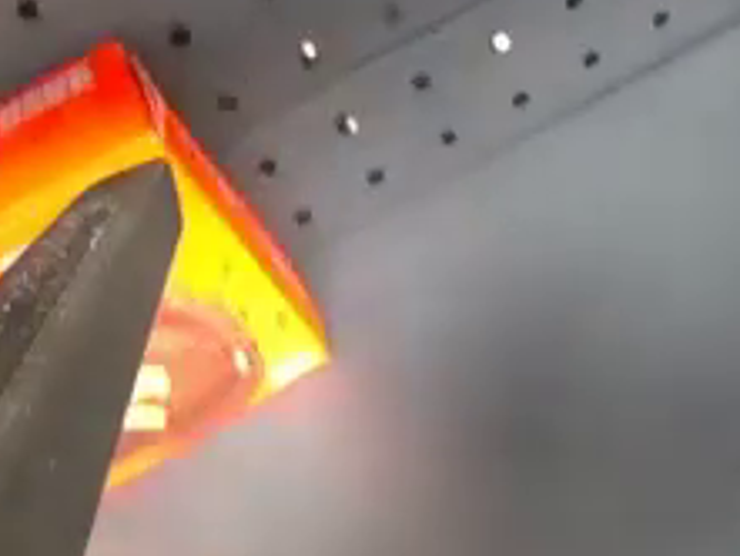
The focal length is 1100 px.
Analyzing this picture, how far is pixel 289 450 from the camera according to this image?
0.298 meters

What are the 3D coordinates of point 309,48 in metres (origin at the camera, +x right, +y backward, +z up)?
(-0.014, -0.283, 0.058)

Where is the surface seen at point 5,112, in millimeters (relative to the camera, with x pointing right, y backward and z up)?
(-78, -252, 36)

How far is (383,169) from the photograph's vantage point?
0.315 m

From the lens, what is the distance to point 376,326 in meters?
0.311

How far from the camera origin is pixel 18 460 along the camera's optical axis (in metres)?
0.091

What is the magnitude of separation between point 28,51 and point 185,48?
3.5 centimetres

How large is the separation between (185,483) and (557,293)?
0.366 ft

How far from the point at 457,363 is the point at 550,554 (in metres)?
0.060

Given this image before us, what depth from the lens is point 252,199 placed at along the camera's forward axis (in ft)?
1.002

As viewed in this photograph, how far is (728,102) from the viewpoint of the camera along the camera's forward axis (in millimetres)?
317

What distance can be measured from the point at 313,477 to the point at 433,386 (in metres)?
0.039

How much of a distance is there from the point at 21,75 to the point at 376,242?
0.112m

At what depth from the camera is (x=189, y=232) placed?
25.4 cm

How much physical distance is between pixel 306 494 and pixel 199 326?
52 mm

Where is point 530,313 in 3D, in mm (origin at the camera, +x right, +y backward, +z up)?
(45, -298, -10)

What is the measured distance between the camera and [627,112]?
327 millimetres

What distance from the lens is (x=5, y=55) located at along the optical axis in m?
0.252
